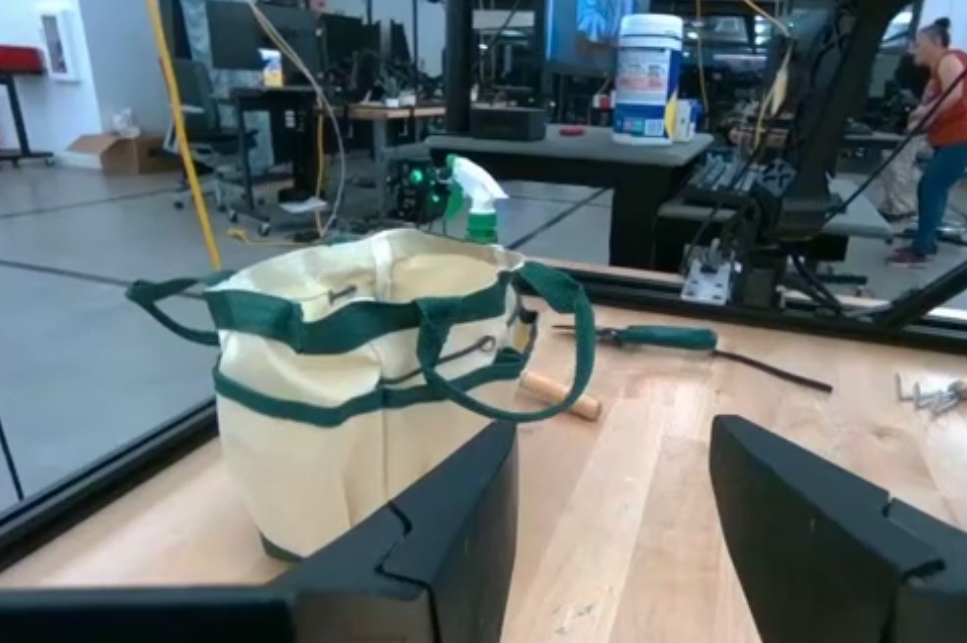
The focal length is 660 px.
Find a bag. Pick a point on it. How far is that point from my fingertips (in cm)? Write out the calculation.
Where the fingertips would meet: at (610, 440), depth ≈ 11.0 cm
Bag: at (375, 332), depth ≈ 32.2 cm
Ahead = object depth - fingertip depth = 32.2 - 11.0 = 21.2 cm
Right of the fingertips ≈ -9.6 cm
Down from the fingertips ≈ -1.6 cm
Distance = √(ahead² + right² + down²) = √(21.2² + (-9.6)² + (-1.6)²) = 23.3 cm
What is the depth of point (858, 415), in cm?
53.2
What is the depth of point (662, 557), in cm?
36.3
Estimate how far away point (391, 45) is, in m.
4.781
